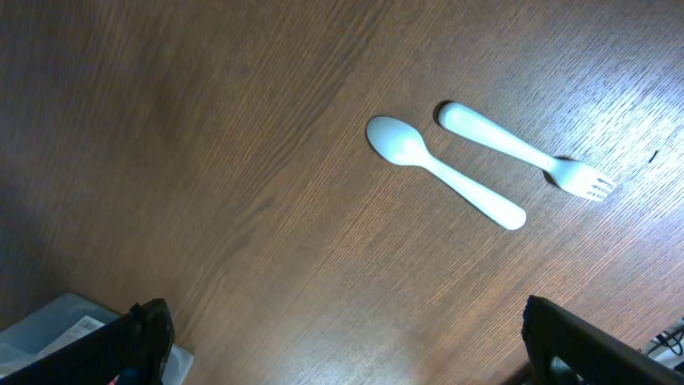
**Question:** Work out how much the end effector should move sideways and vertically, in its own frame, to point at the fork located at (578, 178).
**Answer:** 19.2 cm to the right, 3.4 cm down

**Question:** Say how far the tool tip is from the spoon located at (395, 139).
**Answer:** 20.8 cm

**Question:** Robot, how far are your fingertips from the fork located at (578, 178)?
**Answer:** 26.9 cm

